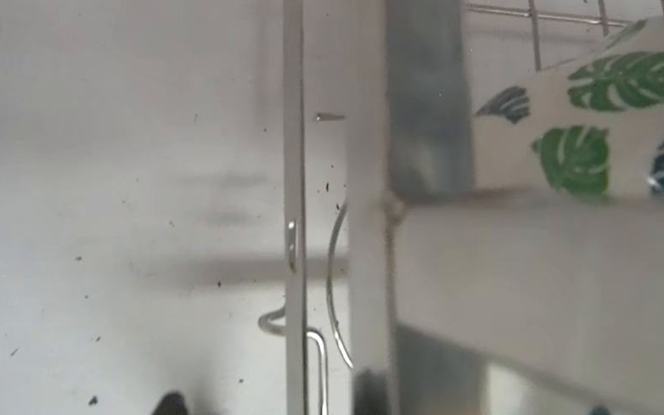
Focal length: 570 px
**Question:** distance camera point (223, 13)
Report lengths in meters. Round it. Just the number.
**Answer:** 0.21

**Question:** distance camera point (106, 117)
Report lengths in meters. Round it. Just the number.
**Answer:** 0.19

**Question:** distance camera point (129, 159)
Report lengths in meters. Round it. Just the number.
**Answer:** 0.19

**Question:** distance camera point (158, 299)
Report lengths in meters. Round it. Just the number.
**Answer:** 0.20

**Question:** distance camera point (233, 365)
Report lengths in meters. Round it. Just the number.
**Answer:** 0.21

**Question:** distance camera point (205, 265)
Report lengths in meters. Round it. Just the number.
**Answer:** 0.21

